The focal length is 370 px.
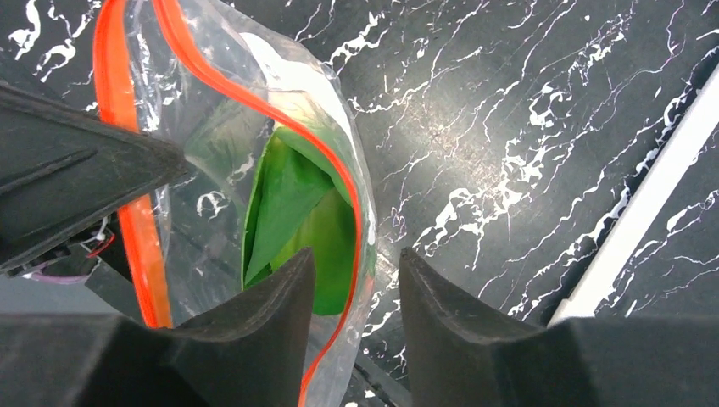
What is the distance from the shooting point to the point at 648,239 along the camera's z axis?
0.387m

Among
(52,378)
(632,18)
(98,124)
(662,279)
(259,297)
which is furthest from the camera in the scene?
(662,279)

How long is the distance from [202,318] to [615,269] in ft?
1.365

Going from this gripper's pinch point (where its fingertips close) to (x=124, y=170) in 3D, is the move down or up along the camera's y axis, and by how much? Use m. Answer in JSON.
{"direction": "up", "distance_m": 0.032}

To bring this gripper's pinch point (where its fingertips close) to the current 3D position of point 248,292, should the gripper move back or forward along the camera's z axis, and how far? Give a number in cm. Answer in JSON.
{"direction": "back", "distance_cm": 5.2}

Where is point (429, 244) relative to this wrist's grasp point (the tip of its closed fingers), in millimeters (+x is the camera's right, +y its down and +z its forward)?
(83, 23, 249)

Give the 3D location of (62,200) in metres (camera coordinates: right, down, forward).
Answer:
(-0.112, -0.003, 0.136)

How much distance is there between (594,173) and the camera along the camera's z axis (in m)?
0.377

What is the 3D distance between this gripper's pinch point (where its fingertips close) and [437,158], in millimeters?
258

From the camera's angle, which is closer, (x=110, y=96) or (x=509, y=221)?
(x=110, y=96)

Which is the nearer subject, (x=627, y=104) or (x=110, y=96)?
(x=110, y=96)

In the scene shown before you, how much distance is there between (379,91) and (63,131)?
0.287m

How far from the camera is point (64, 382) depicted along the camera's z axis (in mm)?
30

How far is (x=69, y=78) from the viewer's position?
1.265 ft

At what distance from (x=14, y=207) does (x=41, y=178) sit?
13 millimetres

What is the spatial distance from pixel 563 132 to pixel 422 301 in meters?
0.351

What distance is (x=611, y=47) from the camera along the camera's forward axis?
0.355 meters

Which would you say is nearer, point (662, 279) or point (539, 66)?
point (539, 66)

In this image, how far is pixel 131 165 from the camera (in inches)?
5.84

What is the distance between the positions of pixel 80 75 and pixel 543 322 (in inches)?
22.35

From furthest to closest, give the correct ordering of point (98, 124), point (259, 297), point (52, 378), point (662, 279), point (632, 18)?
point (662, 279) > point (632, 18) > point (98, 124) > point (259, 297) > point (52, 378)

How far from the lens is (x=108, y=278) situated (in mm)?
422

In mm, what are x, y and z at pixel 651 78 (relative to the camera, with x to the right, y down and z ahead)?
(287, -127, 358)

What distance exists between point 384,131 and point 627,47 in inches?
9.83

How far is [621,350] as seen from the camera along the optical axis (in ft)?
0.105

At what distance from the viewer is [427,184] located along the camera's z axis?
38.7 centimetres

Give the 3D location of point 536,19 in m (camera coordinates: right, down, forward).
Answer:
(0.171, -0.182, 0.354)
